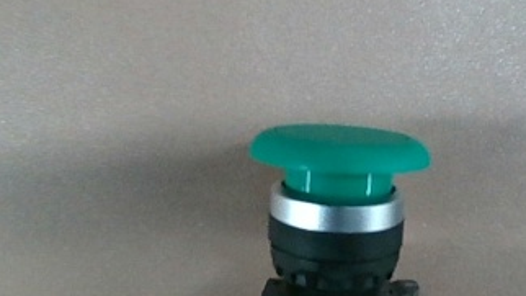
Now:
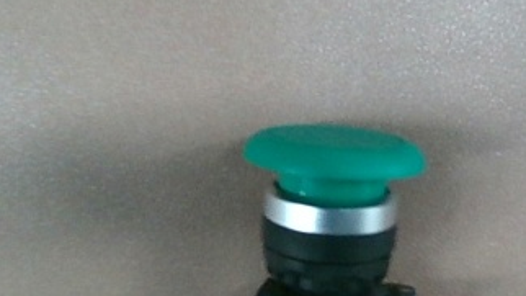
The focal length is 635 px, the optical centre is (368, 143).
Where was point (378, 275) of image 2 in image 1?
moved
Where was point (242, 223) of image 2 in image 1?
[214, 266]
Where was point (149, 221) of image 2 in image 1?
[138, 260]
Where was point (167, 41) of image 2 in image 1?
[162, 116]
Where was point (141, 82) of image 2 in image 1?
[139, 147]
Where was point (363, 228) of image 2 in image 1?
moved
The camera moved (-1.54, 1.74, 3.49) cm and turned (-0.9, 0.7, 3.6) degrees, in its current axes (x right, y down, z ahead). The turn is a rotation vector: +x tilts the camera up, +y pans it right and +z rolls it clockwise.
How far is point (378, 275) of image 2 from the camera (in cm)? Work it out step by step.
In image 1: it moved, so can't triangulate
Depth by eye: about 13.5 cm
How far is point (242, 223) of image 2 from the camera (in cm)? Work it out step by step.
In image 1: (214, 266)
Lens distortion: small
Without the rotation = (214, 266) rotated by (0.9, -0.7, -3.6) degrees = (214, 266)
Disparity in y = 266 - 223 = 43 px
Pixels from centre = 266 - 143 = 123 px
Depth = (focal length * move down - pixels from centre * move ahead) / disparity = (635 * 1.74 - 123 * 3.49) / 43 = (1104.9 - 429.27) / 43 = 675.63 / 43 = 15.7 cm
